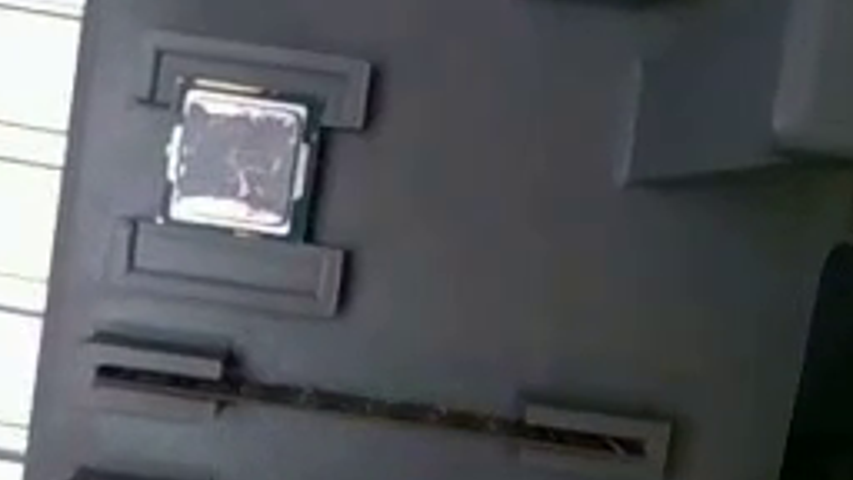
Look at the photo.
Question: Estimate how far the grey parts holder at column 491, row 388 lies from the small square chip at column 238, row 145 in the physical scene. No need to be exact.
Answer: approx. 9 centimeters

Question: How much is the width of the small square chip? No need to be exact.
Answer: approx. 4 centimeters

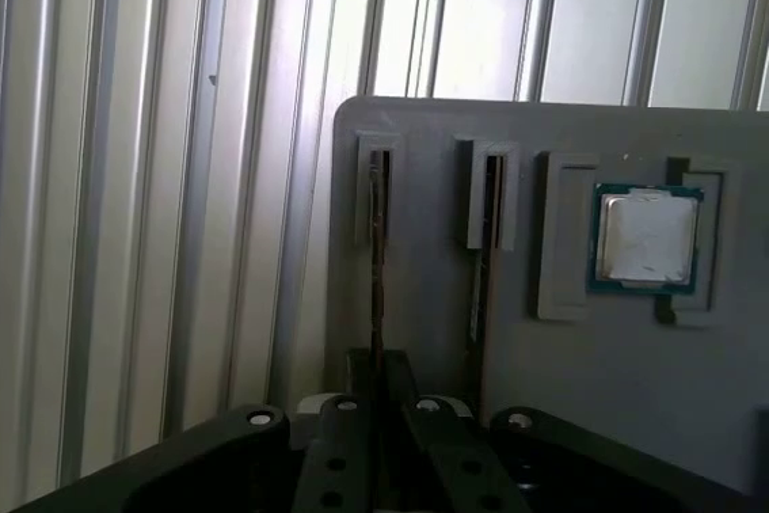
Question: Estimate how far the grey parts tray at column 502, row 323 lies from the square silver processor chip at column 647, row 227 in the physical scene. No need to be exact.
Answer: approx. 6 centimeters

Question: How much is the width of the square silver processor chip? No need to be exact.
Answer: approx. 3 centimeters

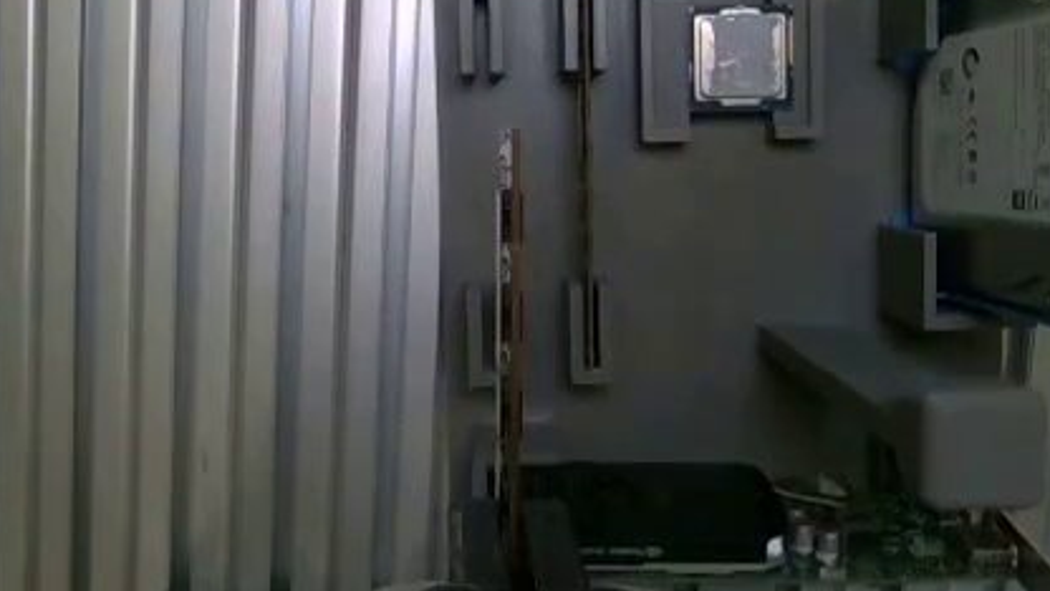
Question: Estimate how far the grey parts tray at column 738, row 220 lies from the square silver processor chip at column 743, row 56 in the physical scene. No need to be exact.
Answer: approx. 6 centimeters

